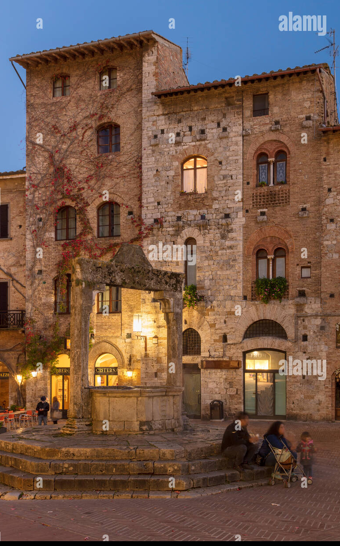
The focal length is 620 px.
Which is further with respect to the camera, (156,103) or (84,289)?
(156,103)

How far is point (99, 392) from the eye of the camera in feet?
48.2

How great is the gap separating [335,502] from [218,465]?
2.86 meters

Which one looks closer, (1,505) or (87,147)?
(1,505)

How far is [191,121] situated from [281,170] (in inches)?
178

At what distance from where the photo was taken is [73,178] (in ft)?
95.2

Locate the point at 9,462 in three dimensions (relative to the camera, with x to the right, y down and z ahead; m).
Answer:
(-3.52, 4.15, 13.70)

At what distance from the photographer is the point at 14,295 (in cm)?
3020

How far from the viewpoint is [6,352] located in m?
29.8

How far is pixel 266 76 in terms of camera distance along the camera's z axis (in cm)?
2512

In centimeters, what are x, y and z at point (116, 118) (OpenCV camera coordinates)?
(-245, -701, 2844)

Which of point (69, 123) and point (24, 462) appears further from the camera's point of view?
point (69, 123)

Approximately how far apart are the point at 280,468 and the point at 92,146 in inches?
762

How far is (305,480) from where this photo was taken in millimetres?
12373

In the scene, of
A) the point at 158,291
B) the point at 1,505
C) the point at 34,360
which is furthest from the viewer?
the point at 34,360

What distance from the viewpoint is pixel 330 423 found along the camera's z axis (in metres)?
23.3

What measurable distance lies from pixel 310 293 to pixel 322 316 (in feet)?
3.34

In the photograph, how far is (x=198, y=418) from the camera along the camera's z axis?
2581cm

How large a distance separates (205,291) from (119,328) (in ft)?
14.2

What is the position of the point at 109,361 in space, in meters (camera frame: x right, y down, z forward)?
(-2.70, 3.94, 27.89)

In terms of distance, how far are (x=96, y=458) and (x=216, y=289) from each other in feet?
45.2

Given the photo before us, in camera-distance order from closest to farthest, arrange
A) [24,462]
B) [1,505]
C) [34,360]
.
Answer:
[1,505]
[24,462]
[34,360]

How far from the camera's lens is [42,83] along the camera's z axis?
30.0 meters
